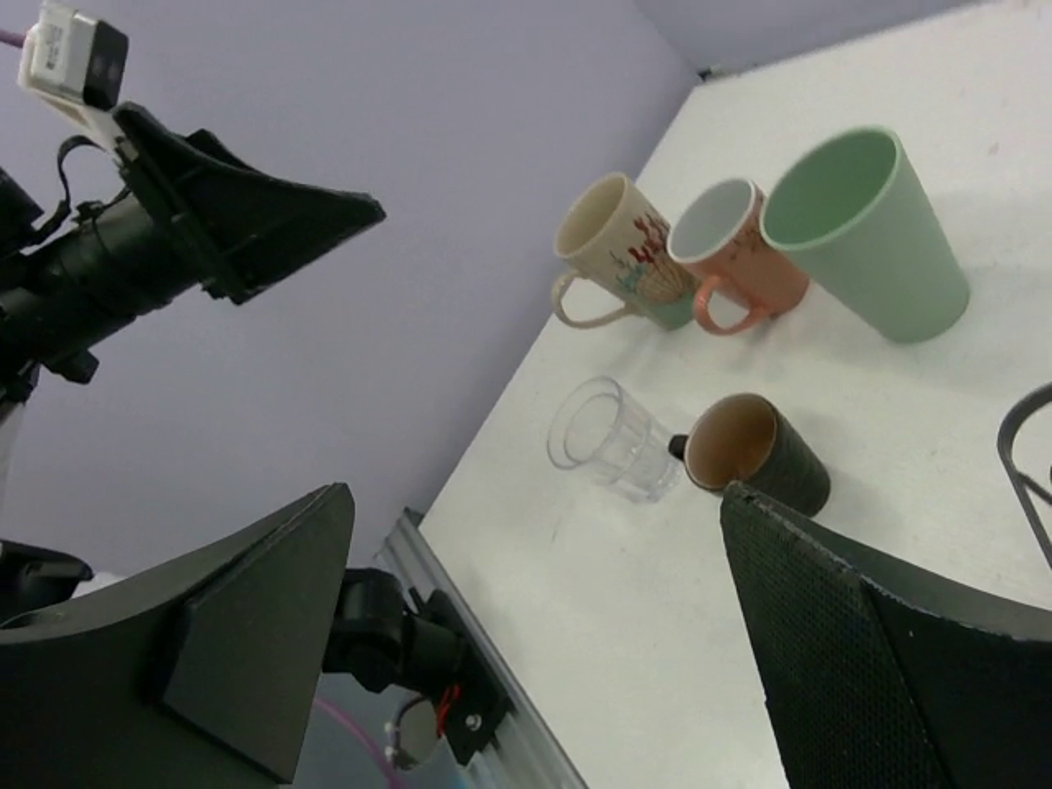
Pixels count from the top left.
Report the vector from the camera to the mint green tumbler as three numbers in cm, with axes x right, y down, z forward.
Answer: 20.5, -13.6, 41.3
What is the 3D position of the beige mug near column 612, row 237 relative to the camera, given as x, y, z in cm with axes x right, y down, z forward?
Answer: 6.2, -14.3, 55.2
